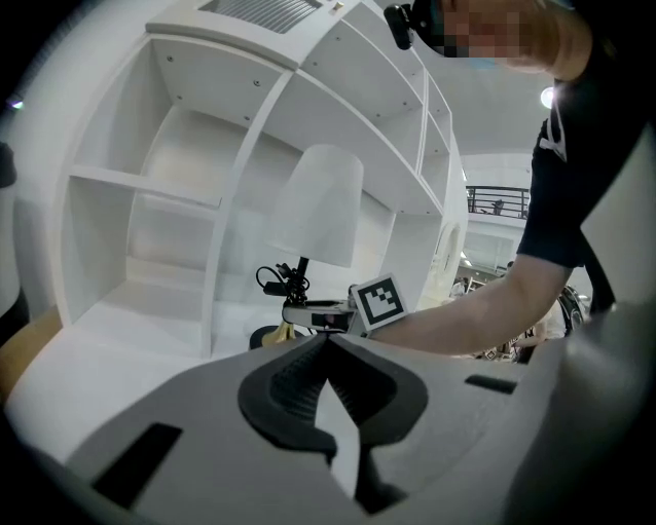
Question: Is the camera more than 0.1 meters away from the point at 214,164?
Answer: Yes.

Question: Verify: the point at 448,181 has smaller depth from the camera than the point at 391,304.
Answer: No.

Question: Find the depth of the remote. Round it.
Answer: Can't see any remote.

